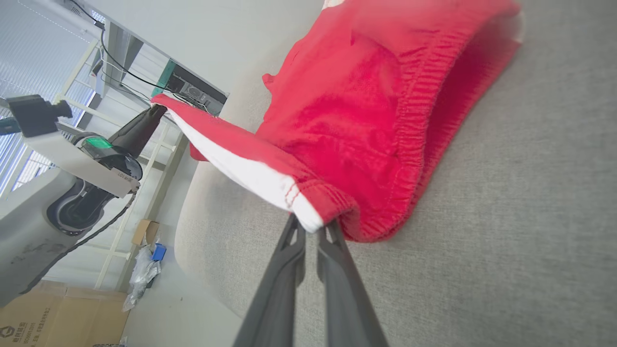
1. If I'm looking through this camera, how far away is the spot at pixel (92,254)?
It's about 1.75 metres away.
2. Depth reading at the spot at pixel (146,305)?
1.46 metres.
3. Distance from the spot at pixel (78,79) to the spot at pixel (92,254)?
~1.31 metres
4. How much distance separates the camera from the spot at pixel (333,90)?
0.18 metres.
5. Work out how far the spot at pixel (421,74) is from the camera's viewpoint.
The camera is 0.12 metres from the spot at pixel (421,74).
6. The spot at pixel (213,46) is how far from the spot at pixel (333,90)?
0.90 metres or so.
